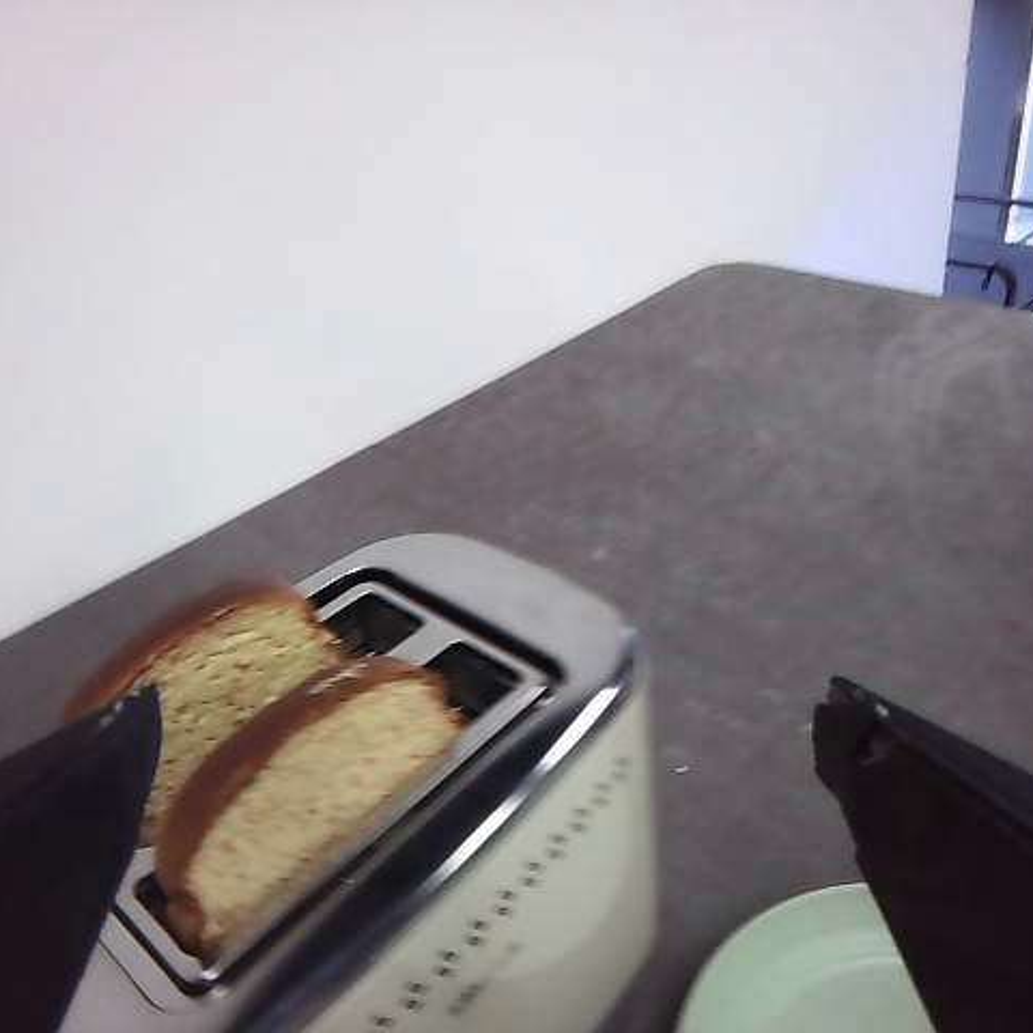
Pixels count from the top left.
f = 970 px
Which is further off, the toaster or the mint-green plate? Return JSON.

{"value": "mint-green plate"}

Quick question, how long is the bread at pixel (289, 790)? (Unit: centimetres) No need to be exact. Return JSON.

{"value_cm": 10}

depth of the bread at pixel (289, 790)
(Unit: centimetres) No need to be exact. Return JSON.

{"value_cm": 29}

